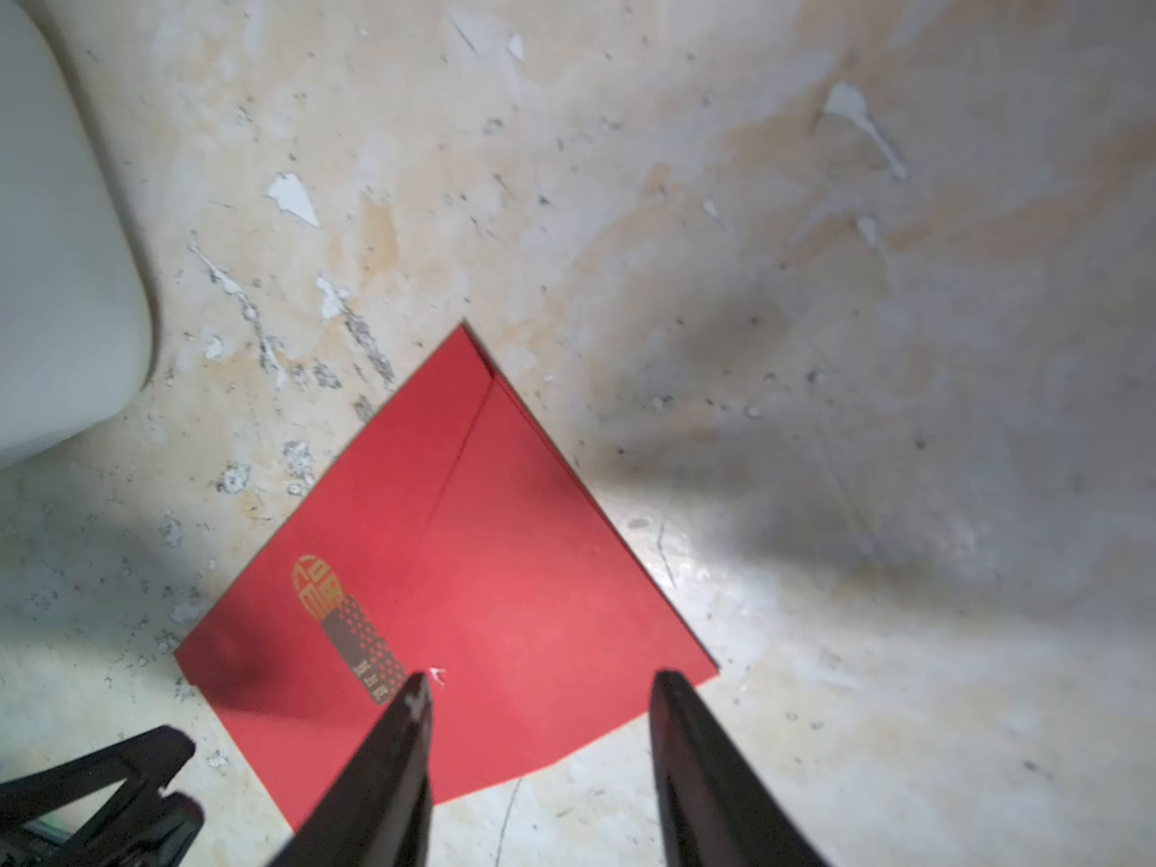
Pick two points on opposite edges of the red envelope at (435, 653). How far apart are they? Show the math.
Real span ≈ 11.5 cm
Edge pixels: (313, 488), (526, 775)
Span in pixels = sqrt((526 - 313)^2 + (775 - 488)^2) = 357 px
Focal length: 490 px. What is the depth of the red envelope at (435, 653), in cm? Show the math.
Depth = focal length * real span / span in pixels = 490 * 11.5 / 357 = 15.8 cm
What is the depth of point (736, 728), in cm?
12.9
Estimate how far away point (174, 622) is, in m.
0.23
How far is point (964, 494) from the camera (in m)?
0.10
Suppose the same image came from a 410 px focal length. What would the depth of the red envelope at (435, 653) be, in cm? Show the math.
Depth = focal length * real span / span in pixels = 410 * 11.5 / 357 = 13.2 cm
